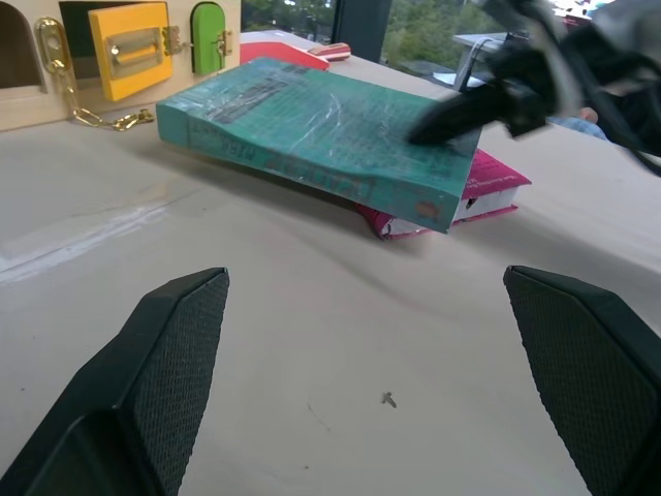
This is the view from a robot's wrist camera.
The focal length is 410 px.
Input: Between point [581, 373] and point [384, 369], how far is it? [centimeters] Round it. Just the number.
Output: 14
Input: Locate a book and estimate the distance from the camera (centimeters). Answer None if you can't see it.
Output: [310, 130], 31 centimeters
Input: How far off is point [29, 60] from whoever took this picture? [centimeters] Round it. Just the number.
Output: 33
